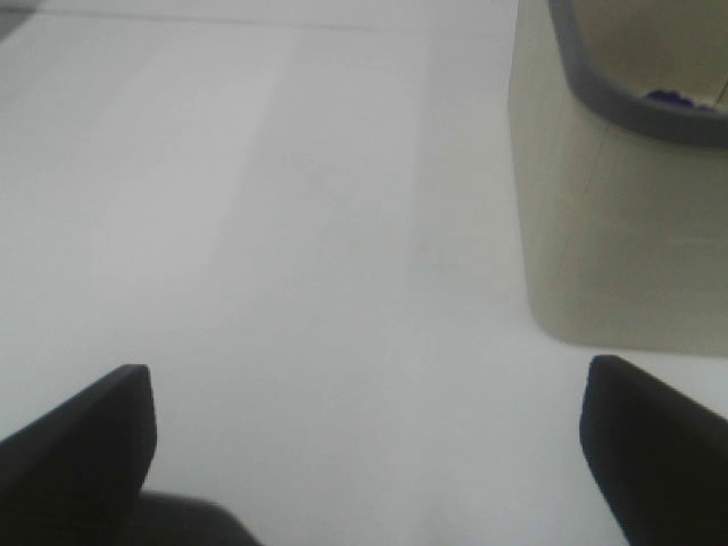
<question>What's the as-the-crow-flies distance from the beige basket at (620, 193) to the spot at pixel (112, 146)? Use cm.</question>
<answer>~46.7 cm</answer>
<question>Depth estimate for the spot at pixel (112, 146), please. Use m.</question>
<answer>Its depth is about 0.554 m.</answer>
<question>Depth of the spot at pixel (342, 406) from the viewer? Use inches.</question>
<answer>Depth: 14.8 in.</answer>
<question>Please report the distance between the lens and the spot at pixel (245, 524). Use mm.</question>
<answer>About 331 mm.</answer>
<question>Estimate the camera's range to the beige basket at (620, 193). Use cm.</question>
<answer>Maybe 27.3 cm.</answer>
